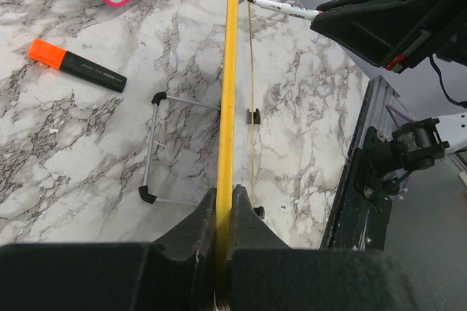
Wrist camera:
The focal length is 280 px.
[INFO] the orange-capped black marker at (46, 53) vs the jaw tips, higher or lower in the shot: Higher
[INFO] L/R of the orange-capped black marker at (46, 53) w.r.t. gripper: Left
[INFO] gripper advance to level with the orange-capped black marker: 21.9 centimetres
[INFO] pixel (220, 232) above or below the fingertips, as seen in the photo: Below
